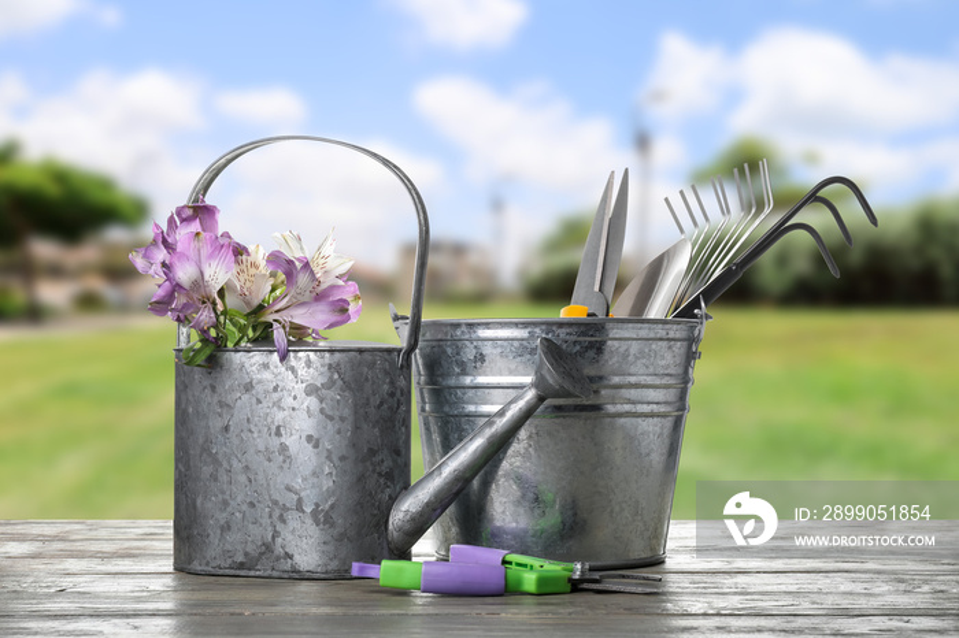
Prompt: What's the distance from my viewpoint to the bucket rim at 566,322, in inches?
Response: Close to 42.8 in.

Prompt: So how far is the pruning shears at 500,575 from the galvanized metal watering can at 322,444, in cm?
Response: ~15.4 cm

